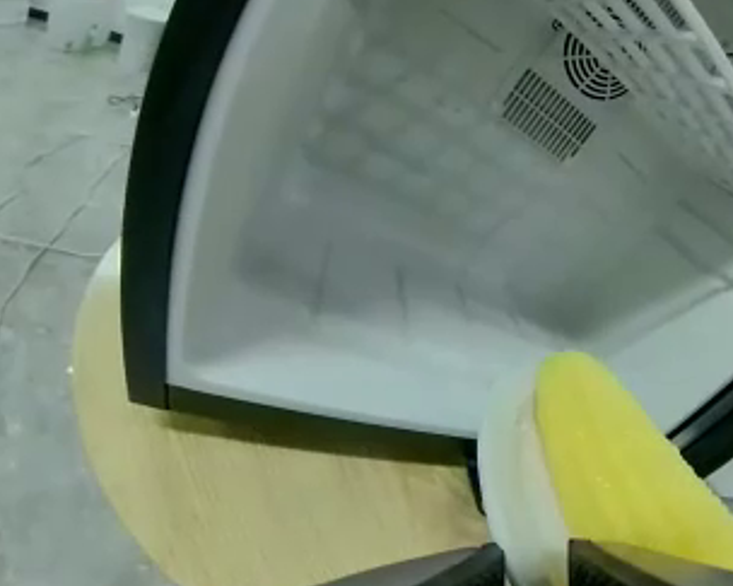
The range from the camera to the spot at pixel (659, 218) is 320 mm.
The camera sees the spot at pixel (346, 331) at a depth of 240 mm.
Ranking the spot at pixel (249, 278) and the spot at pixel (630, 466) by depth, the farther comes out as the spot at pixel (249, 278).
The distance from the camera to the spot at pixel (493, 278) is 385 mm.
The distance between the lens and the spot at pixel (714, 399) is 208 mm.
Looking through the camera, the spot at pixel (430, 273) is about 349 mm away.
The spot at pixel (630, 466) and the spot at pixel (249, 278) sit about 221 mm from each other.
